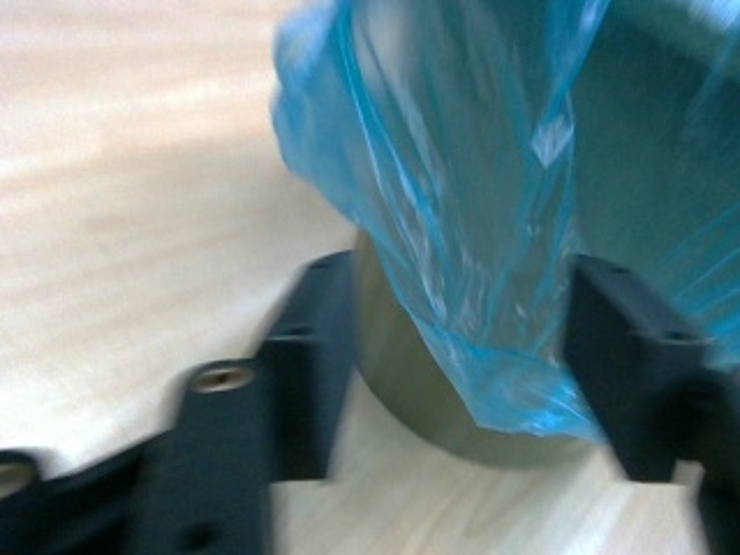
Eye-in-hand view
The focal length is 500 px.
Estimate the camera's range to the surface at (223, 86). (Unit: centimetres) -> About 37.8 cm from the camera.
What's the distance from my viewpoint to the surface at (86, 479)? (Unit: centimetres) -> Estimated at 6.4 cm.
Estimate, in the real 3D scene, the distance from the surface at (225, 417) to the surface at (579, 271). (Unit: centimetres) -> Somewhere around 6.8 cm.
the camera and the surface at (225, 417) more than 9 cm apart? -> No.
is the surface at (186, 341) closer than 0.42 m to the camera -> Yes.
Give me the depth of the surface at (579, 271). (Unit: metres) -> Around 0.094 m.
